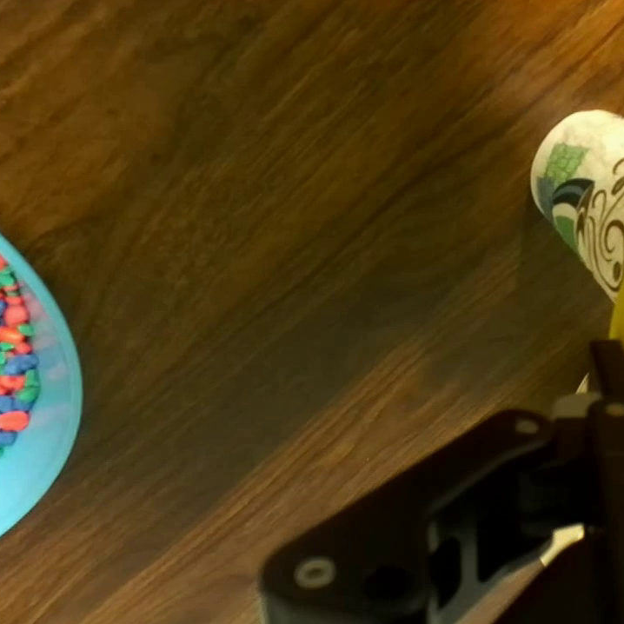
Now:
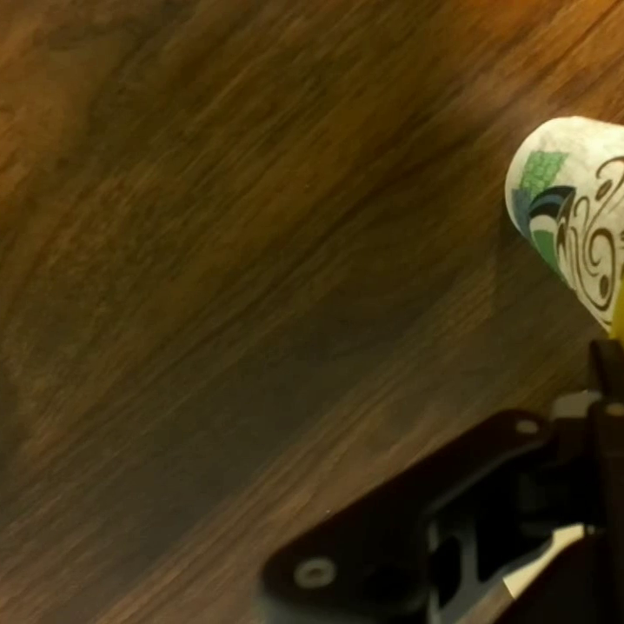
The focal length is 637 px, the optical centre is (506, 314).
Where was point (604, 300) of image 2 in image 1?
[617, 282]
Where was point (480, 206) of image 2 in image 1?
[508, 191]
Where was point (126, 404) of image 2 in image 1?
[200, 362]
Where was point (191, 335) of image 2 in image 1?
[256, 303]
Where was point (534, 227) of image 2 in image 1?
[557, 212]
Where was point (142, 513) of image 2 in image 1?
[211, 455]
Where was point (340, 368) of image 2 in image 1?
[381, 334]
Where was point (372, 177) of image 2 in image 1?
[413, 167]
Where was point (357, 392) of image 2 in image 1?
[395, 355]
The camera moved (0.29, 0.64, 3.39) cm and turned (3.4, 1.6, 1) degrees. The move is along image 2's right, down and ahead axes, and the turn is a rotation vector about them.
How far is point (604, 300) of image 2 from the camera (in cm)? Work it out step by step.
In image 1: (617, 282)
Lens distortion: small
Corrected for the turn = (617, 282) rotated by (-3.4, -1.6, -1) degrees = (598, 318)
Parallax in y = 318 - 300 = 18 px
Pixels from centre = 318 - 314 = 4 px
Depth = (focal length × move down - pixels from centre × move ahead) / parallax = (637 × 0.64 - 4 × 3.39) / 18 = (407.68 - 13.56) / 18 = 394.12 / 18 = 21.9 cm
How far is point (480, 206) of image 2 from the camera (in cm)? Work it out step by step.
In image 1: (508, 191)
Lens distortion: small
Corrected for the turn = (508, 191) rotated by (-3.4, -1.6, -1) degrees = (488, 230)
Parallax in y = 230 - 206 = 24 px
Pixels from centre = 230 - 314 = -84 px
Depth = (focal length × move down - pixels from centre × move ahead) / parallax = (637 × 0.64 - (-84) × 3.39) / 24 = (407.68 - (-284.76)) / 24 = 692.44 / 24 = 28.9 cm
